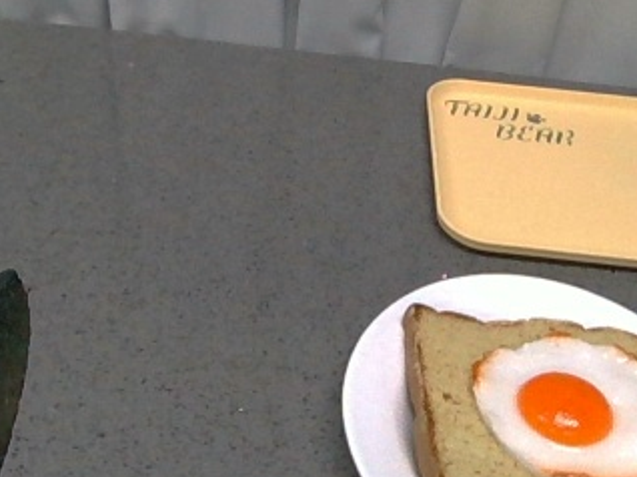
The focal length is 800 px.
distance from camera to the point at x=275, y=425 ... 42.4 cm
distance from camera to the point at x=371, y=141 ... 64.9 cm
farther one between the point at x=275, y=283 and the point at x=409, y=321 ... the point at x=275, y=283
